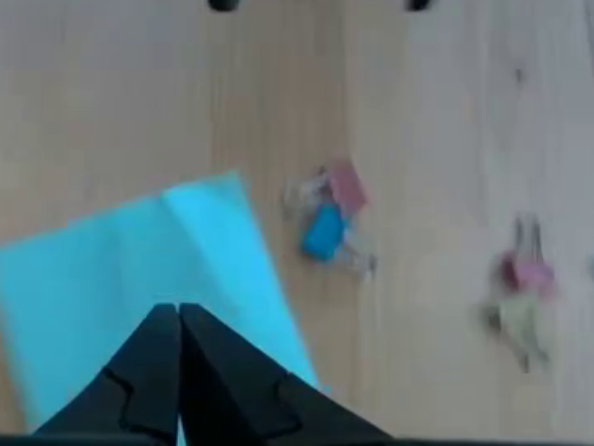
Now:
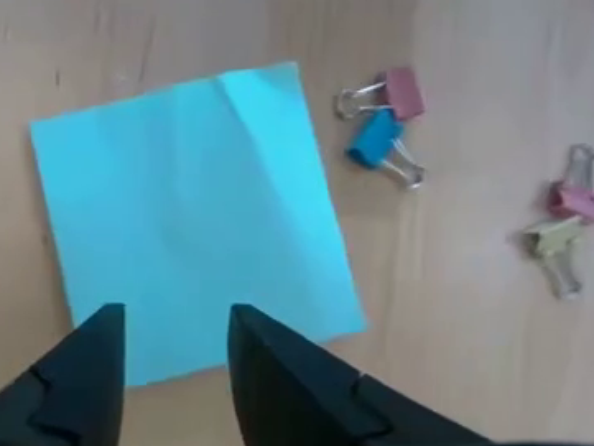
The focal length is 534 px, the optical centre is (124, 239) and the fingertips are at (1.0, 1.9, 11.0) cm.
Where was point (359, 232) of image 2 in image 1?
[318, 326]
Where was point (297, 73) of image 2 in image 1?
[239, 180]
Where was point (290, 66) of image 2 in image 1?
[232, 175]
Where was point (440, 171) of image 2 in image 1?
[391, 258]
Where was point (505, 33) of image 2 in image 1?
[437, 119]
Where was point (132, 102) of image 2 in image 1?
[81, 225]
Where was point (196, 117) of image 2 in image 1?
[143, 232]
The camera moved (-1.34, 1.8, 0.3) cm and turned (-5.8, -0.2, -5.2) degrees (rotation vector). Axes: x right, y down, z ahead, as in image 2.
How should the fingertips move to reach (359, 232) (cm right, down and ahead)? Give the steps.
In image 1: (318, 326)
Lens distortion: small
With the camera's turn undone = (318, 326) rotated by (5.8, 0.2, 5.2) degrees = (311, 288)
Disparity in y = 288 − 232 = 56 px
Pixels from centre = 288 − 239 = 49 px
Depth = (focal length × move down − pixels from centre × move ahead) ÷ disparity = (534 × 1.8 − 49 × 0.3) ÷ 56 = (961.2 − 14.7) ÷ 56 = 946.5 ÷ 56 = 16.9 cm
Right of the camera = (x − centre x) × depth ÷ focal length = (359 − 124) × 16.9 ÷ 534 = 7.4 cm
Down from the camera = (y − centre y) × depth ÷ focal length = (232 − 239) × 16.9 ÷ 534 = -0.2 cm
Offset = (right, down, depth) − fingertips = (7.4, -0.2, 16.9) − (1.0, 1.9, 11.0) = (6.4, -2.1, 5.9) cm
If I closed now, would that point be between the fingertips? no
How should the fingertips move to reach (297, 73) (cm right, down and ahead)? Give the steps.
In image 1: (239, 180)
Lens distortion: small
With the camera's turn undone = (239, 180) rotated by (5.8, 0.2, 5.2) degrees = (250, 136)
Disparity in y = 136 − 73 = 63 px
Pixels from centre = 136 − 239 = -103 px
Depth = (focal length × move down − pixels from centre × move ahead) ÷ disparity = (534 × 1.8 − (-103) × 0.3) ÷ 63 = (961.2 − (-30.9)) ÷ 63 = 992.1 ÷ 63 = 15.7 cm
Right of the camera = (x − centre x) × depth ÷ focal length = (297 − 124) × 15.7 ÷ 534 = 5.1 cm
Down from the camera = (y − centre y) × depth ÷ focal length = (73 − 239) × 15.7 ÷ 534 = -4.9 cm
Offset = (right, down, depth) − fingertips = (5.1, -4.9, 15.7) − (1.0, 1.9, 11.0) = (4.1, -6.8, 4.7) cm
If I closed now, would that point be between the fingertips? no
